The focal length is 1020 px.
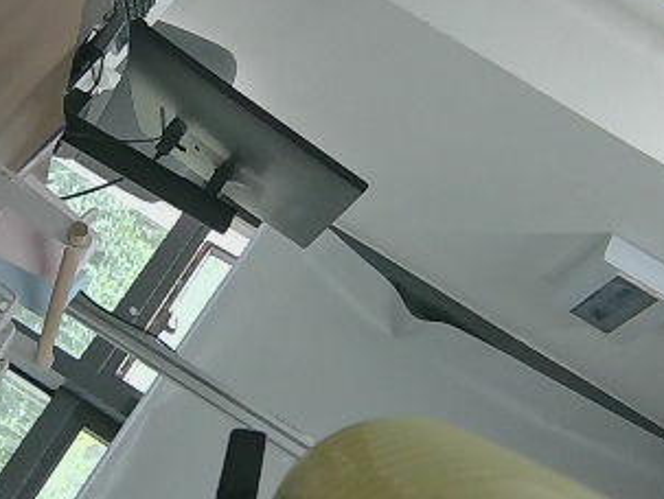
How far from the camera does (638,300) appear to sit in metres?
2.82

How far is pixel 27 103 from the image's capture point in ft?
3.31

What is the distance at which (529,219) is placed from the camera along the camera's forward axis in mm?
2857

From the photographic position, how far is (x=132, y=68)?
3.954 ft

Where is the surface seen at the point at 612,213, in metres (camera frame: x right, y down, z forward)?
(0.711, -0.097, 2.718)

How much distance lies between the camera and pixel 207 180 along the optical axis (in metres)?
1.36

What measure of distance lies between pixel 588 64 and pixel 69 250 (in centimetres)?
207.7

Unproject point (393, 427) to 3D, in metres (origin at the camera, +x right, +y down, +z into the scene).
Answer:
(0.012, 0.036, 0.211)

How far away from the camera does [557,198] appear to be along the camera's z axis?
2.76 metres

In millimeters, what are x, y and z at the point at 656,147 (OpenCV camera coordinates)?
(768, -247, 2537)

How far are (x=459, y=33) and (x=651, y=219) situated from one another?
2.246 feet

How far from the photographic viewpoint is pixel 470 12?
2542mm

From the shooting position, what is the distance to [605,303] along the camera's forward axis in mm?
2878

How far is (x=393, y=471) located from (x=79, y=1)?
87.2 centimetres

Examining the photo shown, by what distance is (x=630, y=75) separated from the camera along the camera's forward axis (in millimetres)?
2608

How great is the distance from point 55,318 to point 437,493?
0.70m
